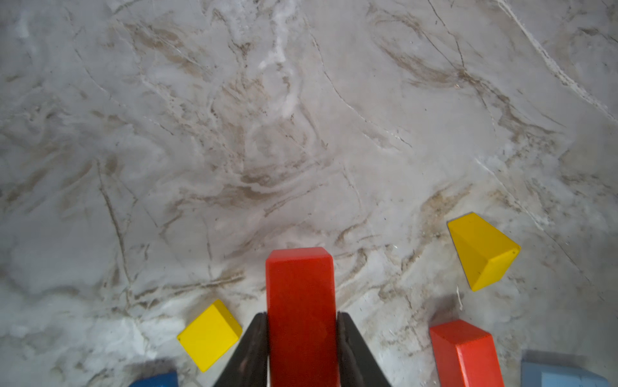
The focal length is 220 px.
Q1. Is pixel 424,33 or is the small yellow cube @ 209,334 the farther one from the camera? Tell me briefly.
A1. Pixel 424,33 is the farther one.

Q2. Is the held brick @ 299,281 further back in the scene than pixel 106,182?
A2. nope

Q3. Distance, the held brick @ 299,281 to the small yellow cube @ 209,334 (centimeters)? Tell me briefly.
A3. ~9.9 centimeters

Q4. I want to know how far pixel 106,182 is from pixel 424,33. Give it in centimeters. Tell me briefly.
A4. Straight line: 30.7 centimeters.

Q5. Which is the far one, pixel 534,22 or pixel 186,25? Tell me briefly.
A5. Probably pixel 534,22.

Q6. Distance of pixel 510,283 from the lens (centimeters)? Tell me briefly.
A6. 19.1 centimeters from the camera.

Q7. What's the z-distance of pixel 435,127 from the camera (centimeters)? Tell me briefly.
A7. Somewhere near 20.2 centimeters.

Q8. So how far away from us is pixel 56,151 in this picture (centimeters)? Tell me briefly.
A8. 16.6 centimeters, roughly.

